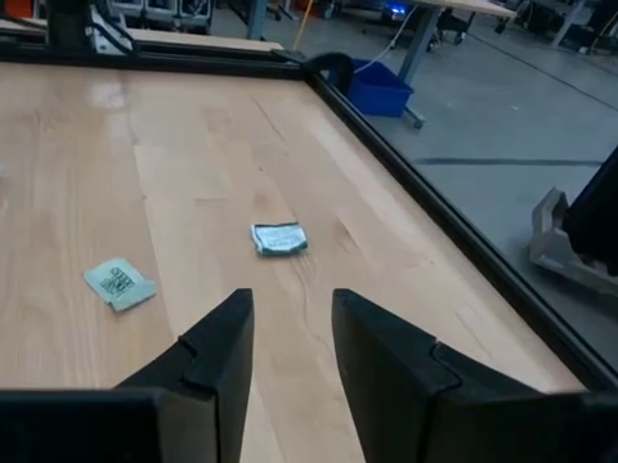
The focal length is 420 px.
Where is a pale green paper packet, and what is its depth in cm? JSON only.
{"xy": [115, 281], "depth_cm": 30.4}
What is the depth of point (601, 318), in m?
1.707
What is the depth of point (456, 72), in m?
3.675
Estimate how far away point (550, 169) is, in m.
2.546
